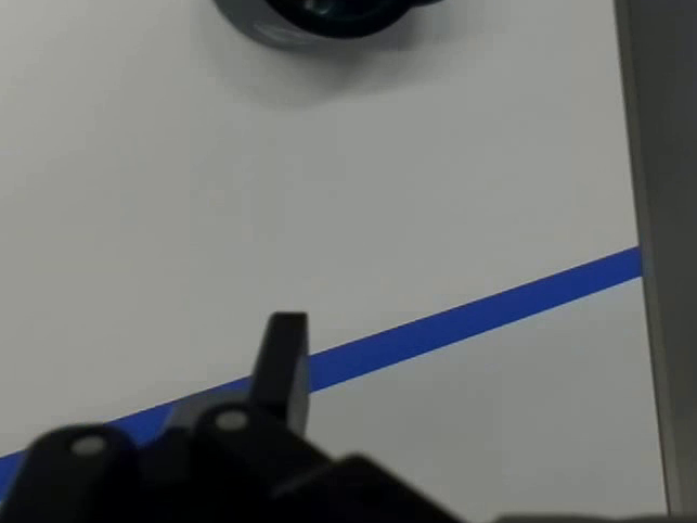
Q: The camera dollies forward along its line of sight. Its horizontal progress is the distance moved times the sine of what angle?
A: 24 degrees
